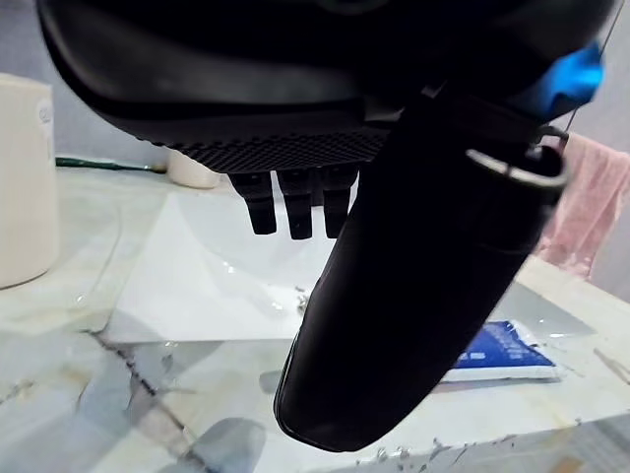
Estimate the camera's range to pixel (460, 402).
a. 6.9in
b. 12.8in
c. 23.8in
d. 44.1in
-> a.
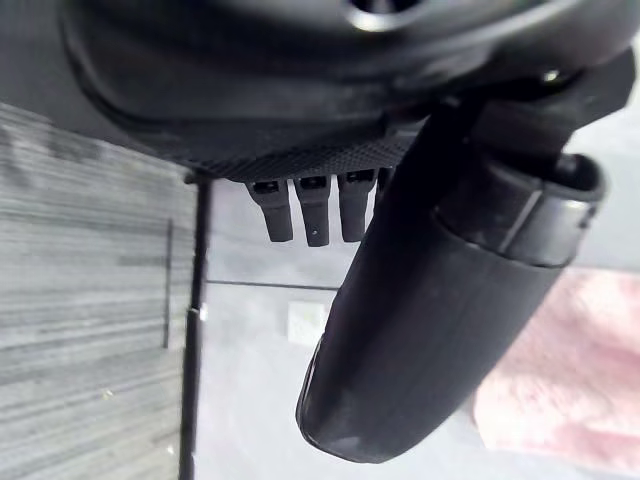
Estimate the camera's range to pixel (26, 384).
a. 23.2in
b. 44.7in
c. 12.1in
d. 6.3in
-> a.
